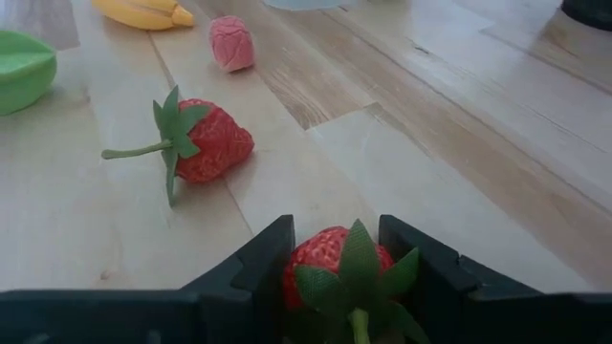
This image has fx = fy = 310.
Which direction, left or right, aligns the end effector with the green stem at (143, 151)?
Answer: left
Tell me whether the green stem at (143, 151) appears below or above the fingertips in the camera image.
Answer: above
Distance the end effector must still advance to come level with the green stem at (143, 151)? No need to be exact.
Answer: 1 centimetre
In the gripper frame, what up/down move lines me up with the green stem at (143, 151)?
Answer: 25 mm up
